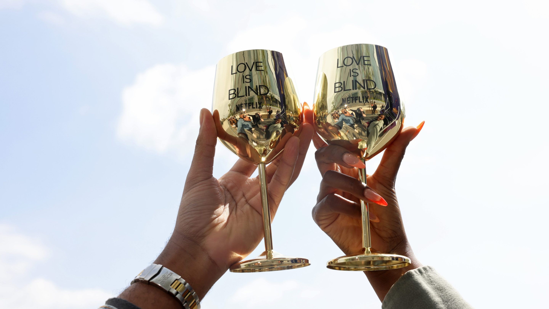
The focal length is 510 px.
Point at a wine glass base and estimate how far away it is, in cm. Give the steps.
Location: (369, 261)
Edges: (326, 264), (409, 260)
Apparent span = sqrt((409 - 326)**2 + (264 - 260)**2) = 83 px
Actual span ~ 7.3 cm
Distance = focal length * actual span / apparent span = 510 * 7.3 / 83 = 44.9 cm
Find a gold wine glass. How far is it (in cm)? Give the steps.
Location: (359, 120)
Edges: (354, 44), (370, 270)
Apparent span = sqrt((370 - 354)**2 + (270 - 44)**2) = 227 px
Actual span ~ 20.2 cm
Distance = focal length * actual span / apparent span = 510 * 20.2 / 227 = 45.4 cm
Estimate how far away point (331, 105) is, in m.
0.456
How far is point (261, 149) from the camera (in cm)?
47.1
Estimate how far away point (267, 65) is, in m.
0.472
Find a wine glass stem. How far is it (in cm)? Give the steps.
Location: (265, 212)
Edges: (262, 162), (269, 258)
Apparent span = sqrt((269 - 262)**2 + (258 - 162)**2) = 96 px
Actual span ~ 9.0 cm
Distance = focal length * actual span / apparent span = 510 * 9.0 / 96 = 47.8 cm
